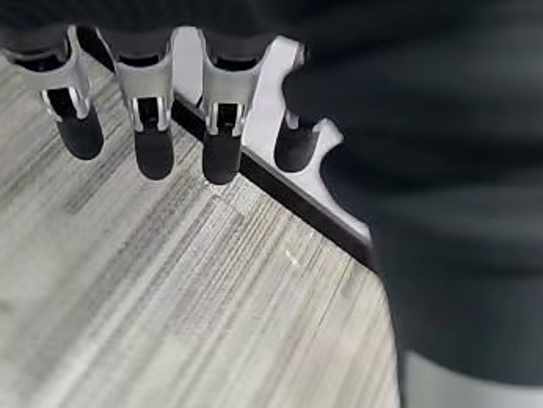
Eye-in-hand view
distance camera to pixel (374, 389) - 0.743 metres
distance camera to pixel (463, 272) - 0.064 metres
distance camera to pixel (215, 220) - 0.739 metres
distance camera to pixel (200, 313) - 0.668 metres
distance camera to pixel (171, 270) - 0.676 metres
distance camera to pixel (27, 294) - 0.575 metres
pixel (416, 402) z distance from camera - 0.078 metres
